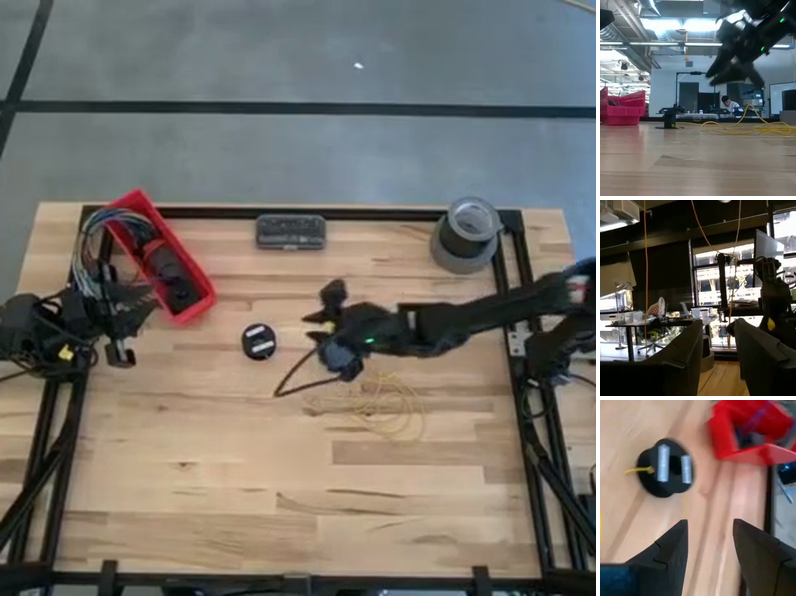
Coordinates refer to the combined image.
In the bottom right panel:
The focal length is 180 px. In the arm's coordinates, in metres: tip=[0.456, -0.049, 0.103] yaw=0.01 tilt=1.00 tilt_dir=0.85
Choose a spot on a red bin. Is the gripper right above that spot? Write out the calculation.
Red bin: at (751, 430)
Spot straight below the gripper: (624, 537)
Error right in the image ≈ 0.235 m
Error up in the image ≈ 0.249 m
Image right, in the arm's axes = (cos(yaw), sin(yaw)) = (cos(0.01), sin(0.01)) = (1.000, 0.010)
Image up, in the arm's axes = (-sin(yaw), cos(yaw)) = (-0.010, 1.000)
Move = error right * image right + error up * image up = 0.235 * (1.000, 0.010) + 0.249 * (-0.010, 1.000) = (0.233, 0.251) m
New position = tip + move = (0.456, -0.049) + (0.233, 0.251) = (0.689, 0.202) m
Length of the move = sqrt(0.233^2 + 0.251^2) = 0.342 m
Lined up (within 0.02 m)? 0.342 >= 0.02, so no
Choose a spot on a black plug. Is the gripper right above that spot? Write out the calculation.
Black plug: at (665, 468)
Spot straight below the gripper: (624, 537)
Error right in the image ≈ 0.021 m
Error up in the image ≈ 0.076 m
Image right, in the arm's axes = (cos(yaw), sin(yaw)) = (cos(0.01), sin(0.01)) = (1.000, 0.010)
Image up, in the arm's axes = (-sin(yaw), cos(yaw)) = (-0.010, 1.000)
Move = error right * image right + error up * image up = 0.021 * (1.000, 0.010) + 0.076 * (-0.010, 1.000) = (0.020, 0.076) m
New position = tip + move = (0.456, -0.049) + (0.020, 0.076) = (0.476, 0.027) m
Length of the move = sqrt(0.020^2 + 0.076^2) = 0.079 m
Lined up (within 0.02 m)? 0.079 >= 0.02, so no
